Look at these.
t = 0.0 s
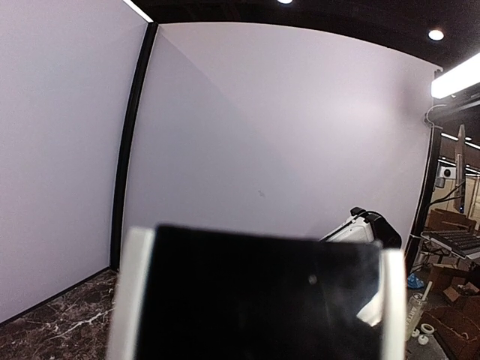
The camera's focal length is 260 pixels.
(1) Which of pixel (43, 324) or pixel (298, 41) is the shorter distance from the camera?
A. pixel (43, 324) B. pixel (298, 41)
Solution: A.
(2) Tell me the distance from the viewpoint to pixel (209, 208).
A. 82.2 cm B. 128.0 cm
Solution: A.
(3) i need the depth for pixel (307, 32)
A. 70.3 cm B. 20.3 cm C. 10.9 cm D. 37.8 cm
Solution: A.
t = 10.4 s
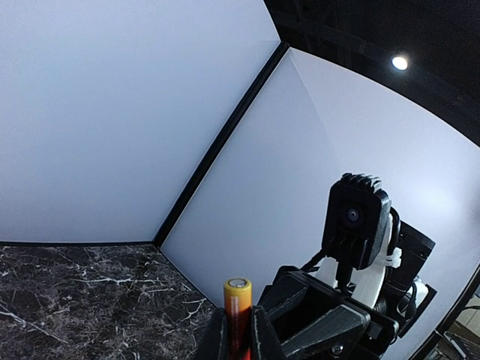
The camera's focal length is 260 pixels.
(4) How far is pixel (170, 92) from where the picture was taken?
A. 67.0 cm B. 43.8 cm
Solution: A.
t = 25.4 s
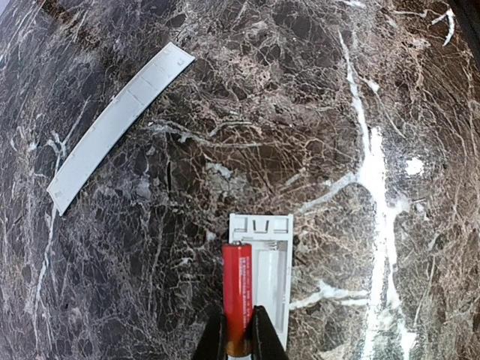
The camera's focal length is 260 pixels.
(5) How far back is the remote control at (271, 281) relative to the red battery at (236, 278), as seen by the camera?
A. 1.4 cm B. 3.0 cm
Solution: B.
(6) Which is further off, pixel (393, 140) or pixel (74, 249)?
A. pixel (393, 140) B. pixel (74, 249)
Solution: B.
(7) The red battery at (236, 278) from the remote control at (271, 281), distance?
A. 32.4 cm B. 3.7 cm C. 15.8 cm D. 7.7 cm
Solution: B.
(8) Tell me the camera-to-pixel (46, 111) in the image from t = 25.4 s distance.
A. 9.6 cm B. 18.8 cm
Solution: B.
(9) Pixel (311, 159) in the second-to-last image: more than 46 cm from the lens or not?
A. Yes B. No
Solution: A.
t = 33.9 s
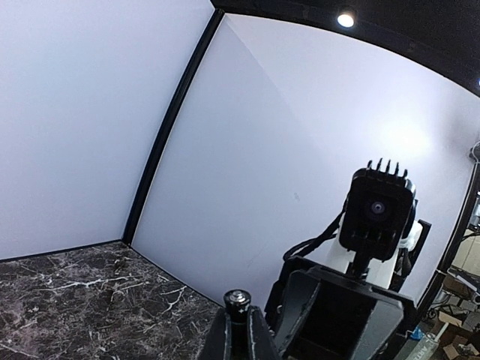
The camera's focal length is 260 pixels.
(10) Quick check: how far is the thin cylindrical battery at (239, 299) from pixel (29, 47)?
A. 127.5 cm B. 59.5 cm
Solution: B.
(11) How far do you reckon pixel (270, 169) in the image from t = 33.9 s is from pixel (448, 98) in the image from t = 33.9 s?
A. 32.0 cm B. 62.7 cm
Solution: B.
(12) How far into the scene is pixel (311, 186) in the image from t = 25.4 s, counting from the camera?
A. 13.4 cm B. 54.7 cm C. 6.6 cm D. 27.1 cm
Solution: A.
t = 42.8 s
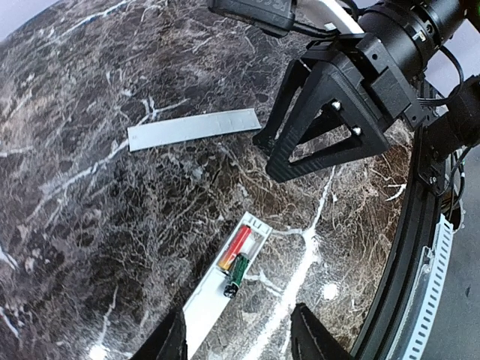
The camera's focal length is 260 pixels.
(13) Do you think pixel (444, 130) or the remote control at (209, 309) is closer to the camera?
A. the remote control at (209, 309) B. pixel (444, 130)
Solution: A.
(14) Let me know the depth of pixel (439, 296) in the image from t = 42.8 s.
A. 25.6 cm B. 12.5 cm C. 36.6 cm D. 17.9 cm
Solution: A.
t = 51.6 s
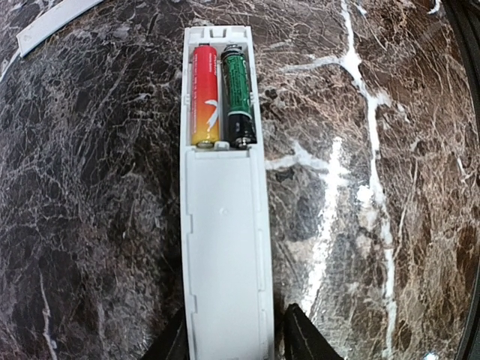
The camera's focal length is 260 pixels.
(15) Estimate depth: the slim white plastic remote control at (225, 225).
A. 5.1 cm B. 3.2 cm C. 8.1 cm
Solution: C.
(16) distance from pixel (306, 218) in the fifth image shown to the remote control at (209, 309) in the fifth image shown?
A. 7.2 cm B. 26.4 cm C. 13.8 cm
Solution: C.
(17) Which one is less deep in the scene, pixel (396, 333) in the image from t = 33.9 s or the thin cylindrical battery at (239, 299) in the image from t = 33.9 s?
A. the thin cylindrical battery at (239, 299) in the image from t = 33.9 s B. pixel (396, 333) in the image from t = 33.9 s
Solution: A.
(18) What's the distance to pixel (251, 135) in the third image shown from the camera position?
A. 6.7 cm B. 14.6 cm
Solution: B.
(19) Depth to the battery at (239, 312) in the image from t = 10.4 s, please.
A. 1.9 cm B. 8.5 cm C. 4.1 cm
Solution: B.
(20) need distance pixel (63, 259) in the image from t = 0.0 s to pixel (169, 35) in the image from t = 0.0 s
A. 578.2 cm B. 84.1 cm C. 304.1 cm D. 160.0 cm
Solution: B.
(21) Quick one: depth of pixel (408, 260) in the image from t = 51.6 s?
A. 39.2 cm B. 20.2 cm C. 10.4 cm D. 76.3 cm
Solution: C.
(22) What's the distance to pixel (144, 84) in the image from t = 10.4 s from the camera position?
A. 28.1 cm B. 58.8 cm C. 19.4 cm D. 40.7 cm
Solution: B.
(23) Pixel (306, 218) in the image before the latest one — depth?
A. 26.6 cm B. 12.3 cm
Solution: A.
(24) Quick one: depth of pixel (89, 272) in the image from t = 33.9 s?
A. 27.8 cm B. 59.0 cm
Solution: B.
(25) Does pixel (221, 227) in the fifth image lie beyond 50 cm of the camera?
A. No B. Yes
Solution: A.
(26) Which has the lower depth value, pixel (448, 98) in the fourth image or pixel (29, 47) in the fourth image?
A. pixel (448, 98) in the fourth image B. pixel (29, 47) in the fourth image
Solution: B.
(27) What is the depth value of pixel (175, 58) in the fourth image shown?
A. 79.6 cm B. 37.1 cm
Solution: A.
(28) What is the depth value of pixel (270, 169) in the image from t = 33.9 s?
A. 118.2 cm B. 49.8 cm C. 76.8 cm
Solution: C.
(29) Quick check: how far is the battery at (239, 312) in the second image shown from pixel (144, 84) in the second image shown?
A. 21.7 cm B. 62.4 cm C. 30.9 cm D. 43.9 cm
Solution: B.
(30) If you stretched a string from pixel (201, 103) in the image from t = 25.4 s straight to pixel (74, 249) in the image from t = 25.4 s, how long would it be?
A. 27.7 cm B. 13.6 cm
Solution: B.
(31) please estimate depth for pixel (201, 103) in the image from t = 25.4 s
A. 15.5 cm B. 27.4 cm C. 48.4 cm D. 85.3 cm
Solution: A.
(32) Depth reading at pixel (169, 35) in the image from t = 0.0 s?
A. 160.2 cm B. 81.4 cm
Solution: B.
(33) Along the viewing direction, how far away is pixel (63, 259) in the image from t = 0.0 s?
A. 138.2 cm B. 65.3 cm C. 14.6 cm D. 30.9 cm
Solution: B.
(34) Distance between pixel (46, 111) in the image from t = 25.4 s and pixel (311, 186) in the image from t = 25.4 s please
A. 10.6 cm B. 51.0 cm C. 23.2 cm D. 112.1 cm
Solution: C.
